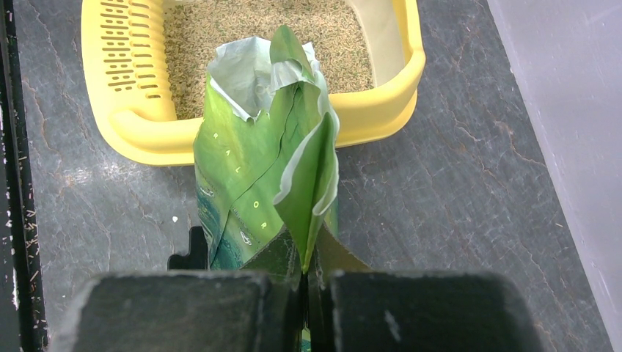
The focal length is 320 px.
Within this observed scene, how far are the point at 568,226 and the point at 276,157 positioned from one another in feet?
1.71

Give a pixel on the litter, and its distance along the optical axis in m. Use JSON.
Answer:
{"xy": [221, 30], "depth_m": 0.437}

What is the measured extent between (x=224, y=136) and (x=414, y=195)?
12.77 inches

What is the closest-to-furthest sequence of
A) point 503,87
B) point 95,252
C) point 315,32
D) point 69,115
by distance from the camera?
point 95,252, point 69,115, point 315,32, point 503,87

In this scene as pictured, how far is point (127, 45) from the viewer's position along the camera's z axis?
329mm

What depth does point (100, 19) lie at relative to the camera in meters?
0.33

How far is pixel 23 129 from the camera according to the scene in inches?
15.10

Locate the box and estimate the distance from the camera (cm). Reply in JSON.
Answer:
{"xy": [377, 110], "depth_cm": 31.7}

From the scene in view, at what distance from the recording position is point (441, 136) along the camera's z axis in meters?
0.47

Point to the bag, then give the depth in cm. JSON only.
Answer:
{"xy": [250, 184], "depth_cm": 18.7}

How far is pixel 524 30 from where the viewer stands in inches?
19.57

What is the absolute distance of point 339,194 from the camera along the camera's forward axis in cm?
43.0

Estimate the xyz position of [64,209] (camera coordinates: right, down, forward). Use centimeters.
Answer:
(-29.1, 3.9, 37.1)

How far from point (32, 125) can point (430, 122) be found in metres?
0.53

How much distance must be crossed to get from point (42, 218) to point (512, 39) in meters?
0.72

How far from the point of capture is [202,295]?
33 mm

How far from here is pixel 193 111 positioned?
1.337 feet

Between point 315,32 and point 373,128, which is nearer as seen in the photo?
point 373,128

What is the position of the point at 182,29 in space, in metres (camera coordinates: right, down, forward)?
(-0.175, -0.203, 0.432)

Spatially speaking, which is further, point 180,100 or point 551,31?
point 551,31
